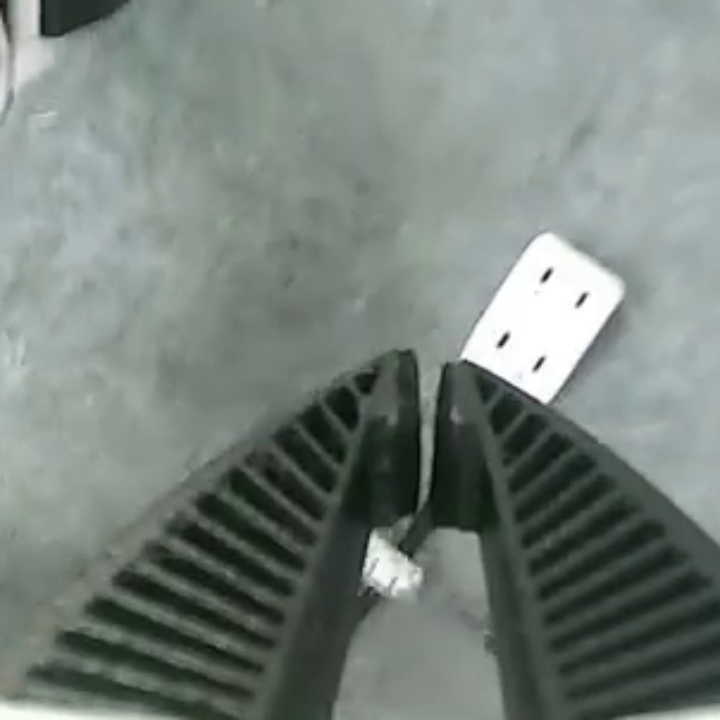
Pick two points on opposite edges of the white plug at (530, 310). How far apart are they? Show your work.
Actual size ≈ 3.1 cm
Edges: (498, 289), (588, 348)
Size in pixels = √((588 − 498)² + (348 − 289)²) = 108 px
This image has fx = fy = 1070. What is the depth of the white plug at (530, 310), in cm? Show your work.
Depth = focal length × actual size / size in pixels = 1070 × 3.1 / 108 = 30.7 cm
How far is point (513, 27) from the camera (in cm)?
34.4
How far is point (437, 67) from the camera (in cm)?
34.2
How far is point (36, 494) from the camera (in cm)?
32.0
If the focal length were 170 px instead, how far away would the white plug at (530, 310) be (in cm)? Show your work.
Depth = focal length × actual size / size in pixels = 170 × 3.1 / 108 = 4.9 cm
